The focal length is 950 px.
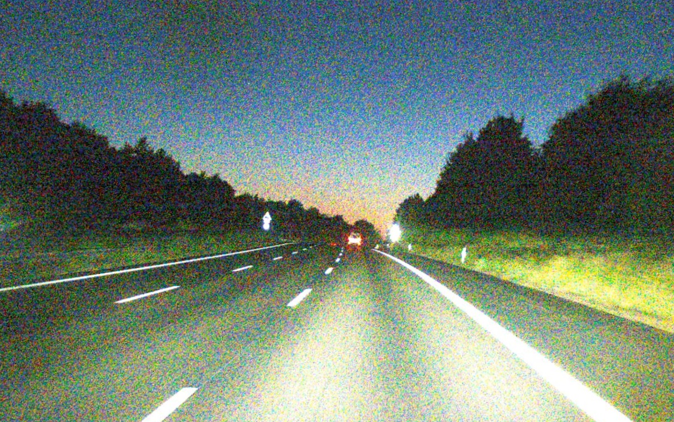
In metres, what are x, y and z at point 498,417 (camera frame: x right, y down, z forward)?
(1.37, 1.68, 8.04)

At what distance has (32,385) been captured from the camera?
31.7ft

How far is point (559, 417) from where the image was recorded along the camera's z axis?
8.12m

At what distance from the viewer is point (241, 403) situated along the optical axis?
8733 mm

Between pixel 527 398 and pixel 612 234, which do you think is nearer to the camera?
pixel 527 398

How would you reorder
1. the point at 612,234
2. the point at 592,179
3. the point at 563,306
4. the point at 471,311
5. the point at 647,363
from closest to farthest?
the point at 647,363 → the point at 471,311 → the point at 563,306 → the point at 612,234 → the point at 592,179

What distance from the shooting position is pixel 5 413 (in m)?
8.35

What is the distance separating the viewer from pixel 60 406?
8.63 metres

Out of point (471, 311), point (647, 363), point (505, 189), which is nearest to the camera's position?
point (647, 363)

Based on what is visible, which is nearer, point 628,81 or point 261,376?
point 261,376

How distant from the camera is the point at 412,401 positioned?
28.9 feet

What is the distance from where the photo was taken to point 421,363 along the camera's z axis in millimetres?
11462

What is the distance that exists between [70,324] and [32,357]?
411 centimetres

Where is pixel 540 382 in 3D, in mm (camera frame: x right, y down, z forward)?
(2157, 1726, 9978)

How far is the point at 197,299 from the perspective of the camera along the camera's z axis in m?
22.5

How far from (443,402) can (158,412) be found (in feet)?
8.47

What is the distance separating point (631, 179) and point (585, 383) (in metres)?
20.4

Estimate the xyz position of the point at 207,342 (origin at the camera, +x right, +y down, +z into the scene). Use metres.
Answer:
(-1.81, 1.76, 13.47)

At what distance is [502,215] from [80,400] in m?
68.4

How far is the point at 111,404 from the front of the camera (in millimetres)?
8715

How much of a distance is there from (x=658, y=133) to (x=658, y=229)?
7215mm

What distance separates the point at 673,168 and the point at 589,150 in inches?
627

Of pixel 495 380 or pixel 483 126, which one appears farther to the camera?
pixel 483 126
